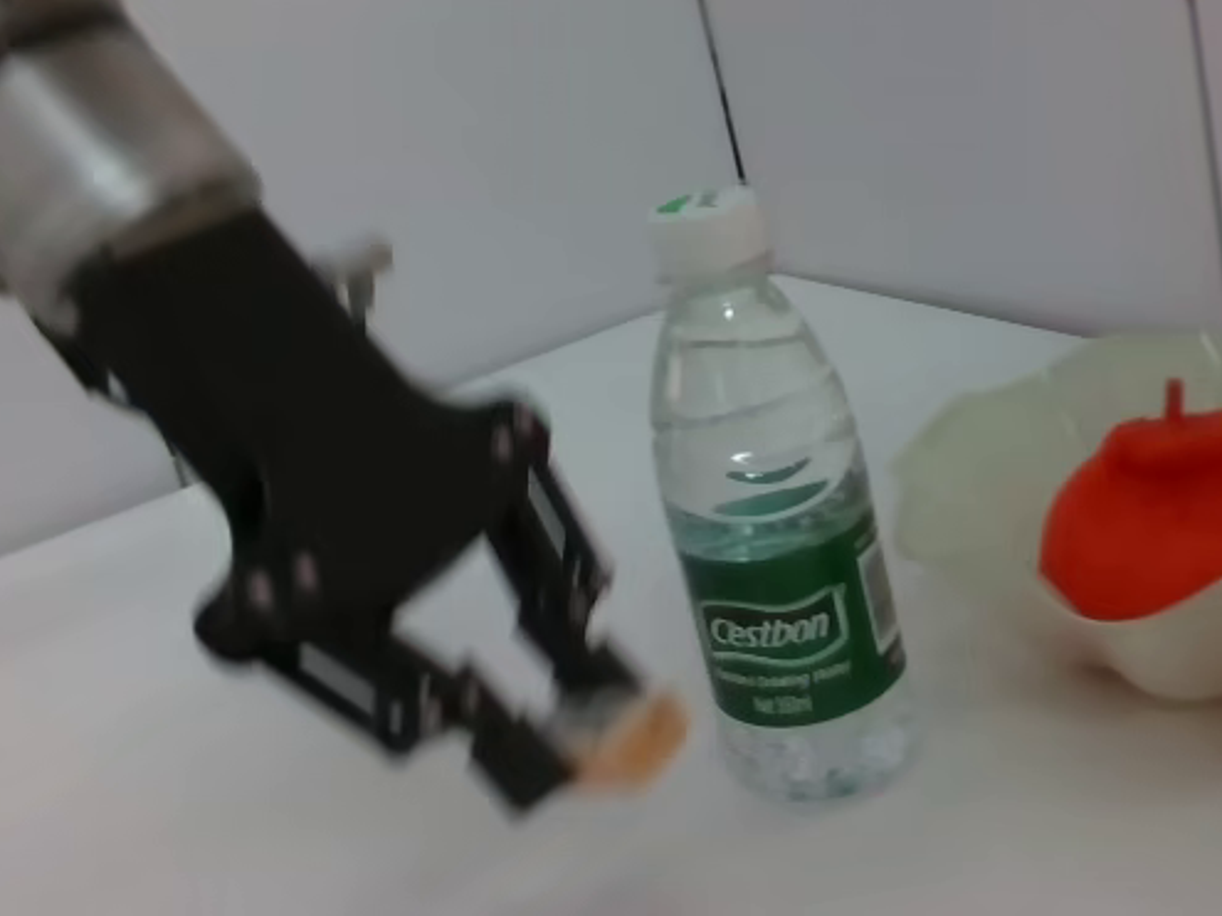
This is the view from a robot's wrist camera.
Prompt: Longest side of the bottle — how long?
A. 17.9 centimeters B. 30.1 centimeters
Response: A. 17.9 centimeters

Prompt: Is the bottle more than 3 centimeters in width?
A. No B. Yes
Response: B. Yes

